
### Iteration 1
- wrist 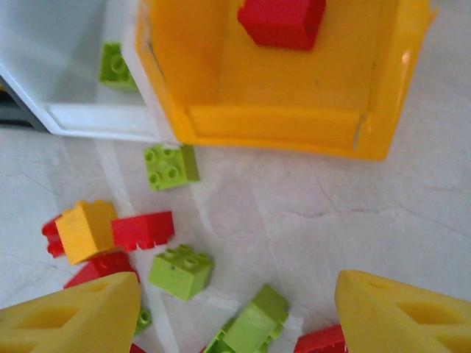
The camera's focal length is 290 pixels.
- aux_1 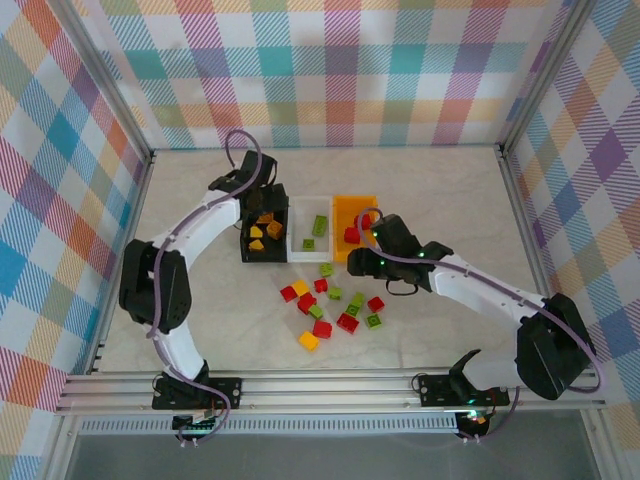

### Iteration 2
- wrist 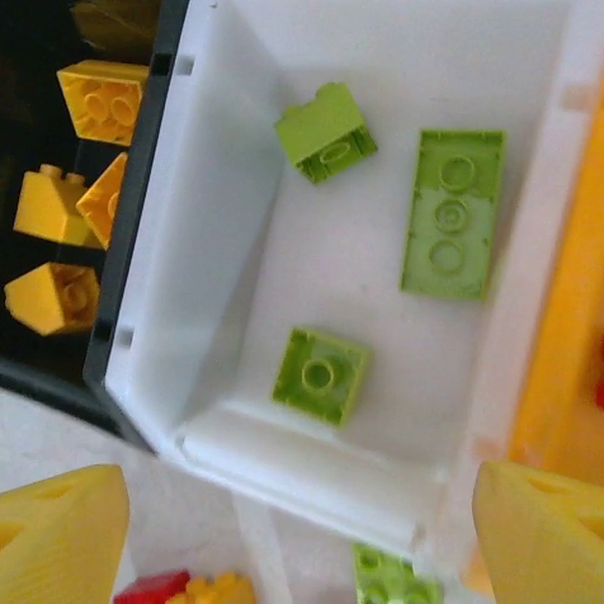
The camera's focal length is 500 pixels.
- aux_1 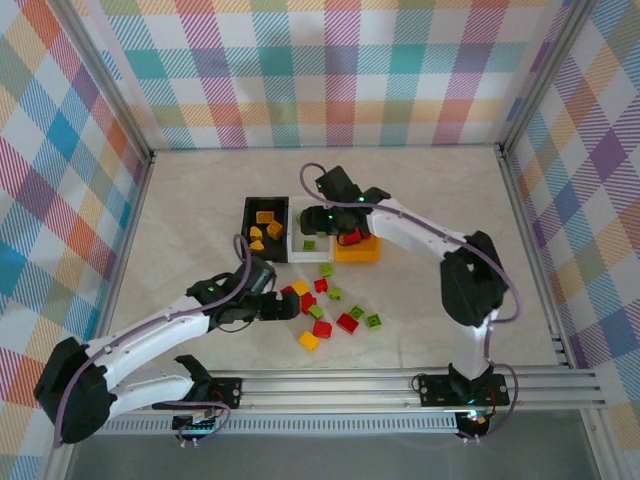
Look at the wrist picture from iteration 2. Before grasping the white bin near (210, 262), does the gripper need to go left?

yes

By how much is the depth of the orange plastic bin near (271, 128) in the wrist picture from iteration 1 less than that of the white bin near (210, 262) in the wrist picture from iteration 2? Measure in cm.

3.4 centimetres

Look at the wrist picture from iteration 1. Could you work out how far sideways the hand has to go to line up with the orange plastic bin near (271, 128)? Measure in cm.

right 1.9 centimetres

